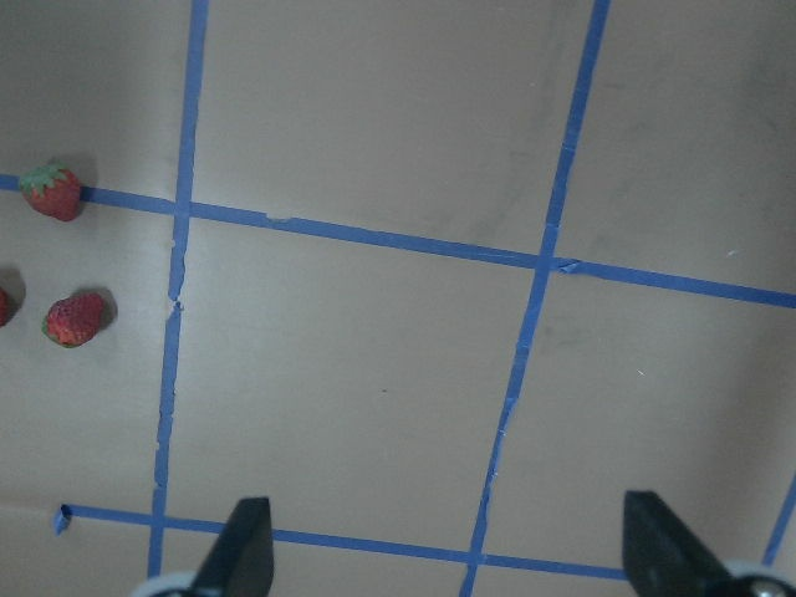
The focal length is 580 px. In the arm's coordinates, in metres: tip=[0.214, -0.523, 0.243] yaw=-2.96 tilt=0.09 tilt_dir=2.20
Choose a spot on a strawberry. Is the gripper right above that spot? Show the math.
Strawberry: at (51, 187)
Where the gripper would land: (406, 319)
Error right in the picture ≈ -0.211 m
Error up in the picture ≈ 0.096 m
Picture right, in the arm's axes = (cos(yaw), sin(yaw)) = (cos(-2.96), sin(-2.96)) = (-0.984, -0.181)
Picture up, in the arm's axes = (-sin(yaw), cos(yaw)) = (0.181, -0.984)
Move = error right × picture right + error up × picture up = -0.211 × (-0.984, -0.181) + 0.096 × (0.181, -0.984) = (0.225, -0.056) m
New position = tip + move = (0.214, -0.523) + (0.225, -0.056) = (0.439, -0.579) m
Distance to move = √(0.225² + (-0.056)²) = 0.232 m
Lined up (within 0.02 m)? 0.232 ≥ 0.02, so no
